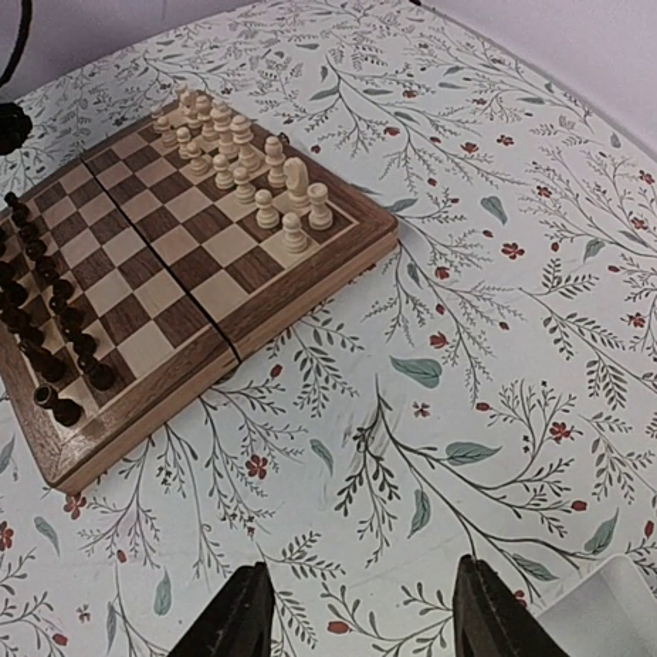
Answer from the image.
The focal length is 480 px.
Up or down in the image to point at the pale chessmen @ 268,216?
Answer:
up
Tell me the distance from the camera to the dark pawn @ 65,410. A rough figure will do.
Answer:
10 inches
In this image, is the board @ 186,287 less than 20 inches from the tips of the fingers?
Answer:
yes
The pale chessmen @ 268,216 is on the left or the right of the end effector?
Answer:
left
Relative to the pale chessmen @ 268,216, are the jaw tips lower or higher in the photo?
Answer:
lower
